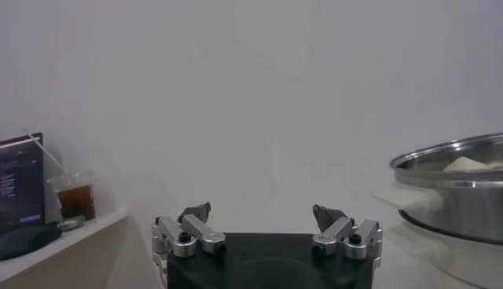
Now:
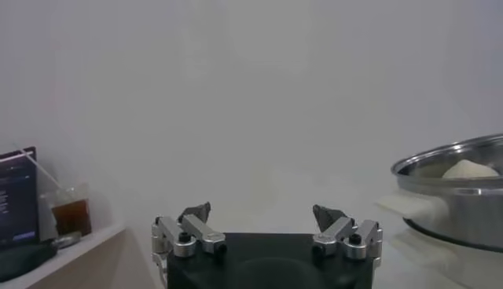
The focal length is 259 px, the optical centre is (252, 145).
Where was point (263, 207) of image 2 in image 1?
[263, 199]
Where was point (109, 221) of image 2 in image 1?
[112, 207]
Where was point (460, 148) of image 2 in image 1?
[459, 146]
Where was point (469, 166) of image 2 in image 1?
[467, 163]
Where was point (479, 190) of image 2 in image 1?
[473, 183]
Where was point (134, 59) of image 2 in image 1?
[140, 49]
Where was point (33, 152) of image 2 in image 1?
[40, 138]
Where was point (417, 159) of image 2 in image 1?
[416, 155]
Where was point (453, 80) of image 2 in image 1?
[457, 79]
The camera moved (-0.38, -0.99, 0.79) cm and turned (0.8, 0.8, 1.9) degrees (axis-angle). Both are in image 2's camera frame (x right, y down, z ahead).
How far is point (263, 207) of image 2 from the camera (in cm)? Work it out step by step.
In image 1: (263, 199)
Lens distortion: small
Corrected for the turn = (263, 199) rotated by (-0.8, -0.8, -1.9) degrees = (261, 202)
Shift in y = 202 - 207 = -5 px, too small to triangulate
Estimated depth ≈ 66.9 cm
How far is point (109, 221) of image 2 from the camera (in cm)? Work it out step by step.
In image 1: (112, 207)
Lens distortion: small
Corrected for the turn = (112, 207) rotated by (-0.8, -0.8, -1.9) degrees = (109, 216)
Shift in y = 216 - 221 = -5 px, too small to triangulate
Estimated depth ≈ 68.9 cm
